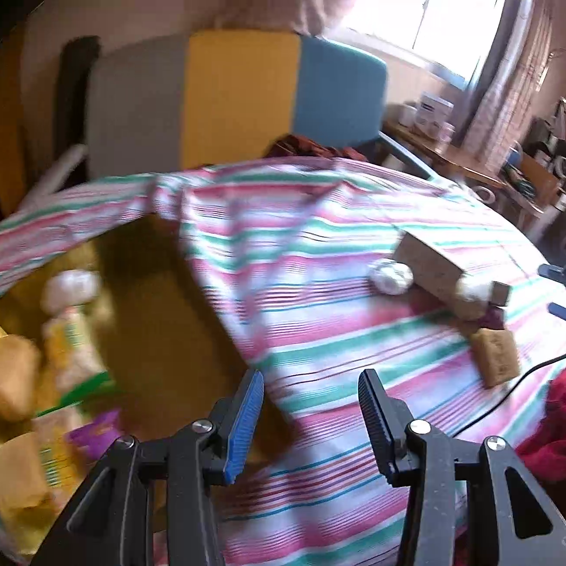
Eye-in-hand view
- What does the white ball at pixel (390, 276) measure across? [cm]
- 5.8 cm
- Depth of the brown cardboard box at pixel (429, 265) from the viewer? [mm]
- 320 mm
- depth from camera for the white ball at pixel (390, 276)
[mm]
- 295 mm
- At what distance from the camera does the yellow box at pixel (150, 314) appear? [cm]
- 23.9 cm
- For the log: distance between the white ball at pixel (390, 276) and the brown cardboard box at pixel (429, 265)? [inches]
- 2.7 in
